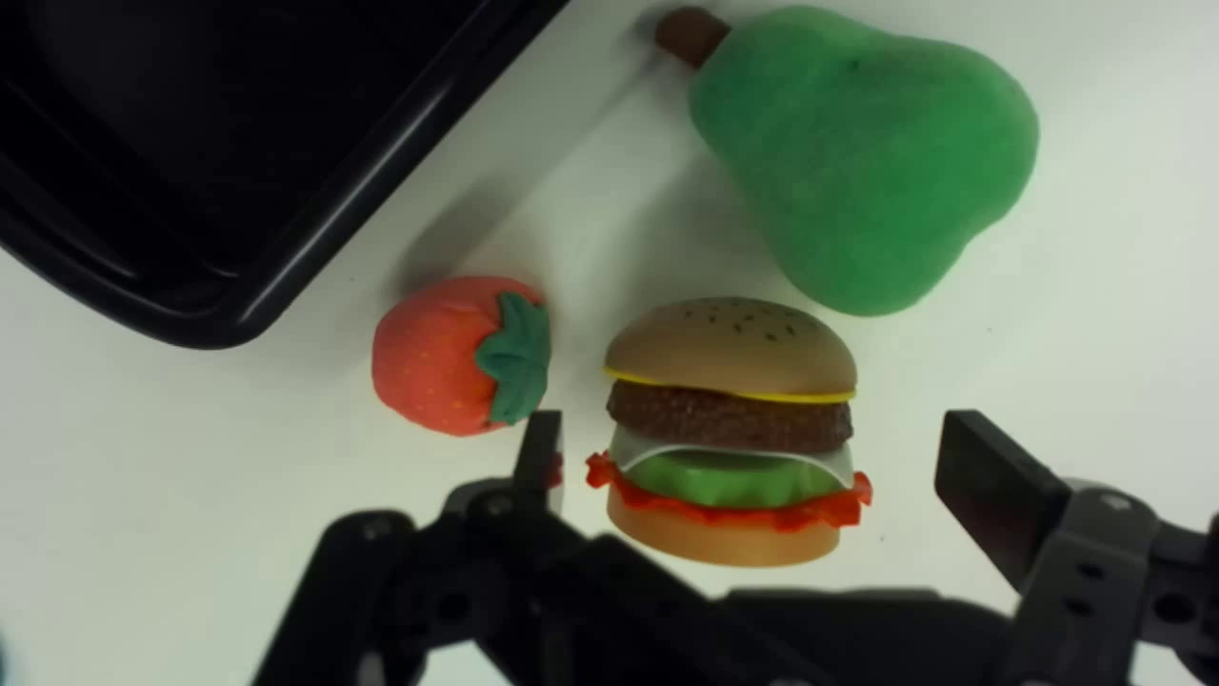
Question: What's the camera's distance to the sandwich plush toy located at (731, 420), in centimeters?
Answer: about 16 centimeters

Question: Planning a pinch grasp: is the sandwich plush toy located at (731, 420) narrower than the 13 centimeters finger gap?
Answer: yes

